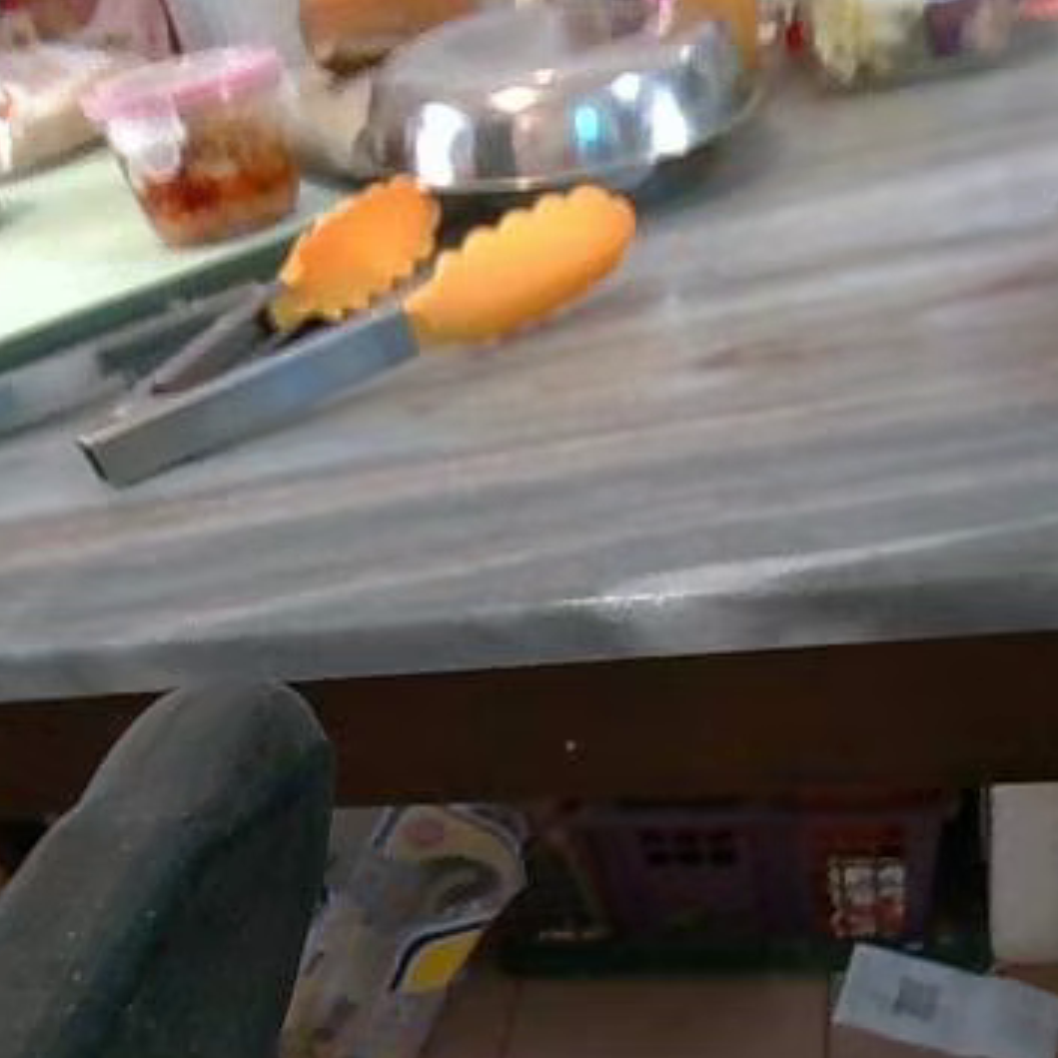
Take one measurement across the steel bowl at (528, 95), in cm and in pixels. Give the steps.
Physical size ≈ 15.7 cm
Edge pixels: (370, 103), (754, 84)
Size in the image = √((754 - 370)² + (103 - 84)²) = 384 px
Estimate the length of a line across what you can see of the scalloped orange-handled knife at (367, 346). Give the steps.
Physical size ≈ 19.1 cm
Edge pixels: (104, 478), (635, 212)
Size in the image = √((635 - 104)² + (478 - 212)²) = 594 px
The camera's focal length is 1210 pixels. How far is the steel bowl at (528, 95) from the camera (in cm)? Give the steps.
Depth = focal length · physical size / size in the image = 1210 · 15.7 / 384 = 49.5 cm
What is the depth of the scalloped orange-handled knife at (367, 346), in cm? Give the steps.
Depth = focal length · physical size / size in the image = 1210 · 19.1 / 594 = 38.9 cm
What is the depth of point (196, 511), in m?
0.34
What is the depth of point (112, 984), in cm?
6.3
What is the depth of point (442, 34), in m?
0.52
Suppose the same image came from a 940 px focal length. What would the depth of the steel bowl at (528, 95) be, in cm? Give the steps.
Depth = focal length · physical size / size in the image = 940 · 15.7 / 384 = 38.4 cm
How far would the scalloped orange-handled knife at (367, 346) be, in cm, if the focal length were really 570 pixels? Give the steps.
Depth = focal length · physical size / size in the image = 570 · 19.1 / 594 = 18.3 cm
